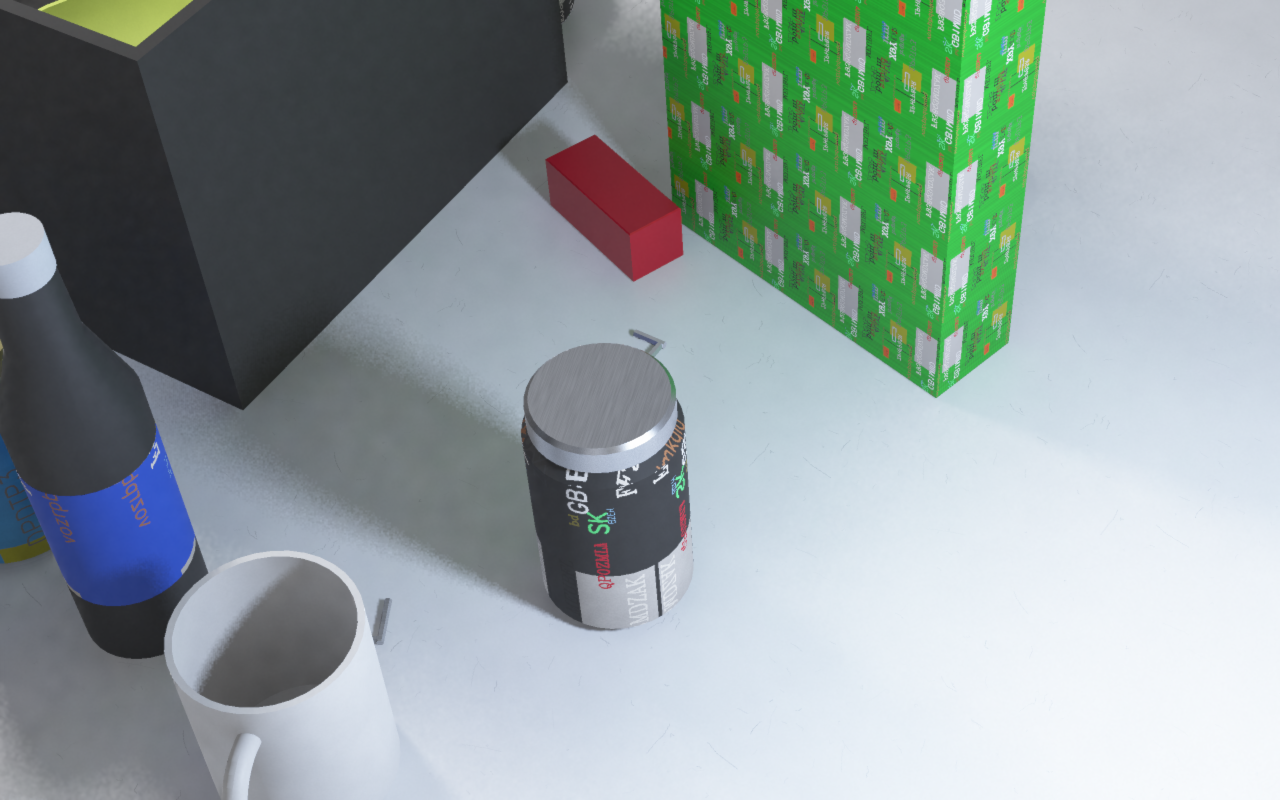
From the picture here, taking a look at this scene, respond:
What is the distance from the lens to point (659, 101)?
1152 millimetres

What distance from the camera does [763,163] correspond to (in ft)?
3.228

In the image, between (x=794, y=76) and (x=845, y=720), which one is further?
(x=794, y=76)

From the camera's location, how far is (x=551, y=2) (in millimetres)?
1120

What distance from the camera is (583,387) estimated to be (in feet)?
2.723

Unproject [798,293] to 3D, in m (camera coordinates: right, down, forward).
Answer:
(0.082, -0.055, 1.025)

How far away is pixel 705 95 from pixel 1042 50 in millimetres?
272

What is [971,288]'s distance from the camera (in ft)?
3.093

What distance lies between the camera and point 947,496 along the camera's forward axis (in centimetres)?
93.7

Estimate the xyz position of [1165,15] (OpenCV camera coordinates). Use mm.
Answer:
(313, -229, 1179)

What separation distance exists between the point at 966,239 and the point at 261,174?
0.334 metres

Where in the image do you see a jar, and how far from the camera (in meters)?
[608,484], 0.817 meters

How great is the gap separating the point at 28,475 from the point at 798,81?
388mm

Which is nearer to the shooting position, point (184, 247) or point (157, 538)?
point (157, 538)

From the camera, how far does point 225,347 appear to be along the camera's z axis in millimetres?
970

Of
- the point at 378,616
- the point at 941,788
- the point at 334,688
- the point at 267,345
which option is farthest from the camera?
the point at 267,345

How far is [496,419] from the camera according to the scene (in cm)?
98.8

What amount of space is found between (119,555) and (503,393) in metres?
0.228
